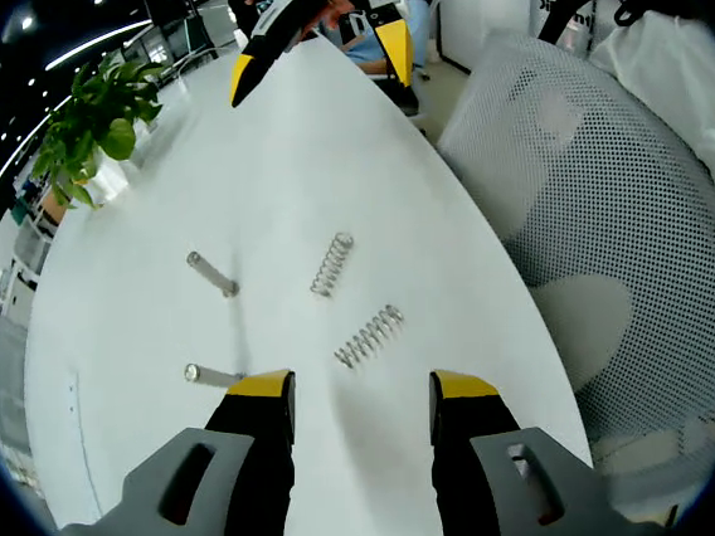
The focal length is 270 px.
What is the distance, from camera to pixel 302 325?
0.638ft

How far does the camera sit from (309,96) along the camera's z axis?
39.5 centimetres

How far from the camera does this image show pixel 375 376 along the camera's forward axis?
0.17 metres

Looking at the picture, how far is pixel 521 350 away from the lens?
0.514 ft

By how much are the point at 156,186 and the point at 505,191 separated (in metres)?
0.51

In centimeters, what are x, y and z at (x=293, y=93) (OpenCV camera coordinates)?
(-12.0, -32.7, 41.5)

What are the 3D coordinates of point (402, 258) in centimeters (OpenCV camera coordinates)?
(3.5, -0.7, 20.8)

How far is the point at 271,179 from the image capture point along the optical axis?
0.29 metres

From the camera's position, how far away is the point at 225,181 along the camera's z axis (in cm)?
30.3

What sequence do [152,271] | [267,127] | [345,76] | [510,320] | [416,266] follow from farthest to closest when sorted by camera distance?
[345,76]
[267,127]
[152,271]
[416,266]
[510,320]

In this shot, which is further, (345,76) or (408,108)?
(408,108)

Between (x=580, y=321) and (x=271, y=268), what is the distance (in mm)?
268

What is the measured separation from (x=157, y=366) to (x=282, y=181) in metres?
0.24

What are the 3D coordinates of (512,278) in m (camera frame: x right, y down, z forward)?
(0.121, 0.009, 0.184)

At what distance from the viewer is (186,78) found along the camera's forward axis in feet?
3.00

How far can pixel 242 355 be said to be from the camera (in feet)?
0.62

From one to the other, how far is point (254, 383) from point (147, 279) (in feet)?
0.86

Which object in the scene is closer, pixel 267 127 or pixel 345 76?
pixel 267 127

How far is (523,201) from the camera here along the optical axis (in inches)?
7.93

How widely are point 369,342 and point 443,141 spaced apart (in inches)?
8.89

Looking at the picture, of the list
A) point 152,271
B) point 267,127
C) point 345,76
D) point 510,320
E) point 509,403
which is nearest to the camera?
point 509,403

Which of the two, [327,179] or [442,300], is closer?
[442,300]

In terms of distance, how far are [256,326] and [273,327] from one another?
1.6cm
